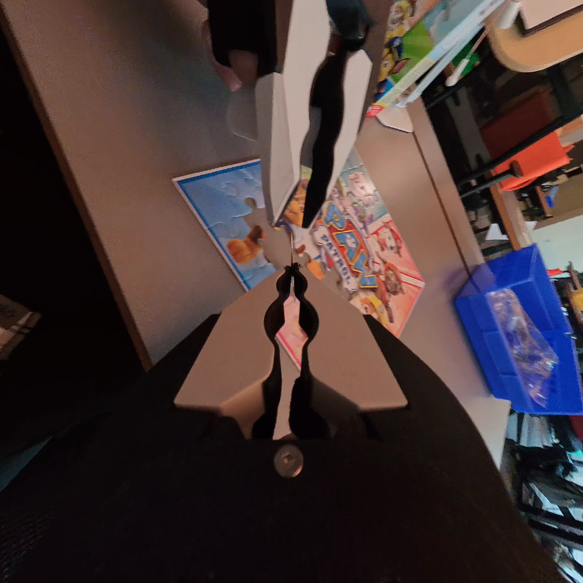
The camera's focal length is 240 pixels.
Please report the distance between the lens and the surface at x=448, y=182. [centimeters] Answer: approximately 58.7 cm
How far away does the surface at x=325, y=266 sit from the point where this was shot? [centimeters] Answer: approximately 23.4 cm
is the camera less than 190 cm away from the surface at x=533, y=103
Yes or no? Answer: yes
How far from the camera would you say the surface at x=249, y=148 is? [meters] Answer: approximately 0.210 m
